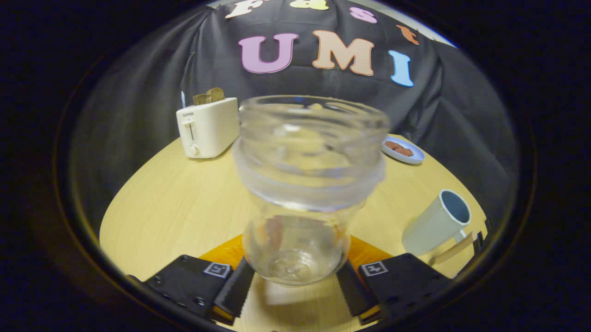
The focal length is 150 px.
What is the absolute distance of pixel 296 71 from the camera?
0.58 m

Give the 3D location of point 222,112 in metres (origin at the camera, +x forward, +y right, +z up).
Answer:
(0.332, -0.200, 0.178)

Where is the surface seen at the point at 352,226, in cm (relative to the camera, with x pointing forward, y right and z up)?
(20.3, 7.9, -9.4)

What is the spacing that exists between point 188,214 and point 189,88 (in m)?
0.79

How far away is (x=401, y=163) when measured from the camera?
396 mm

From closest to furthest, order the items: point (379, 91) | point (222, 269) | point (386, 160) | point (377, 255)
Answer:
point (222, 269) → point (377, 255) → point (386, 160) → point (379, 91)

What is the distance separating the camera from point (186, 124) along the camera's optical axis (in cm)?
27.2

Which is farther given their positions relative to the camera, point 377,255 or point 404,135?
point 404,135

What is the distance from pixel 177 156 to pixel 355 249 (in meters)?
0.52

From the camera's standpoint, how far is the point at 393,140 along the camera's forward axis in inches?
20.51

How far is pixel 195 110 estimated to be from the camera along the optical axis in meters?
0.26

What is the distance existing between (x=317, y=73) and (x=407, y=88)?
22.81 inches

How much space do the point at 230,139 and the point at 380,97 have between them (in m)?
0.80

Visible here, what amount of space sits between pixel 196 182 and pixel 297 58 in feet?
2.43

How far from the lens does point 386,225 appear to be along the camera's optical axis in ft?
0.66

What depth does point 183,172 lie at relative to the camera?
0.30 metres

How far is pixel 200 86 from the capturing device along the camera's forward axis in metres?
0.54

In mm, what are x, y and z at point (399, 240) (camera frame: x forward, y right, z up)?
(173, 154, -121)

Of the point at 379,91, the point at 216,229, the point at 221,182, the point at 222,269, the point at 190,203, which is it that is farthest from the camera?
the point at 379,91

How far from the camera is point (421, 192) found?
0.860ft

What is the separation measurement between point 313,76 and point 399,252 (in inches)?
32.04
